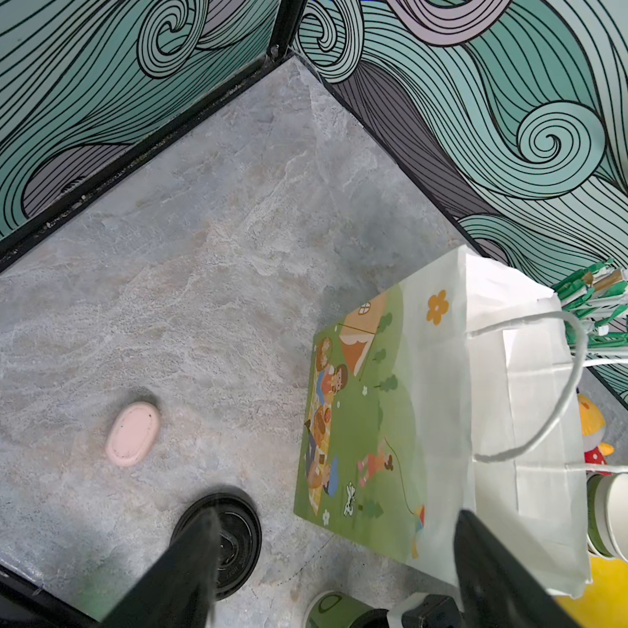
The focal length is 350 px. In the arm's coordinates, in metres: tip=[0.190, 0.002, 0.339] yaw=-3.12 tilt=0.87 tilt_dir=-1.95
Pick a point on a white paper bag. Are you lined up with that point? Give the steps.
White paper bag: at (439, 407)
Spot straight below the gripper: (199, 467)
Error right in the picture: about 0.129 m
Error up in the picture: about 0.042 m
Picture right, in the arm's axes = (cos(yaw), sin(yaw)) = (cos(-3.12), sin(-3.12)) = (-1.000, -0.022)
Picture up, in the arm's axes = (-sin(yaw), cos(yaw)) = (0.022, -1.000)
Move = error right * picture right + error up * picture up = 0.129 * (-1.000, -0.022) + 0.042 * (0.022, -1.000) = (-0.128, -0.045) m
Target = tip + move = (0.190, 0.002) + (-0.128, -0.045) = (0.062, -0.043) m
Length of the move = sqrt((-0.128)^2 + (-0.045)^2) = 0.136 m
Lined up (within 0.02 m)? 0.136 >= 0.02, so no
